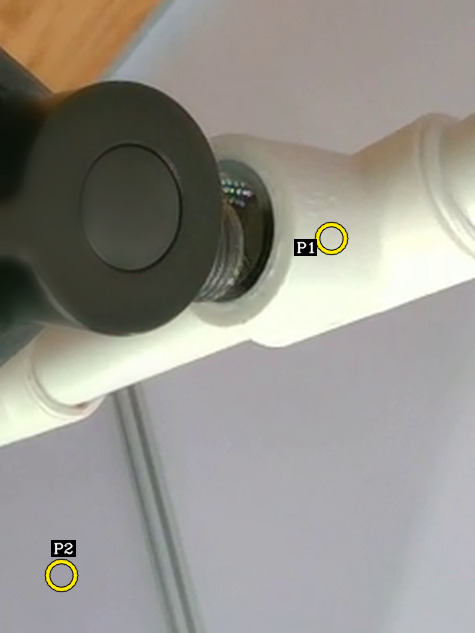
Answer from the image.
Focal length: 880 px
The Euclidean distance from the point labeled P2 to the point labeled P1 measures 0.890 m.
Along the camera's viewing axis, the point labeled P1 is 0.169 m out.
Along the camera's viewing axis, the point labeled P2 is 0.981 m out.
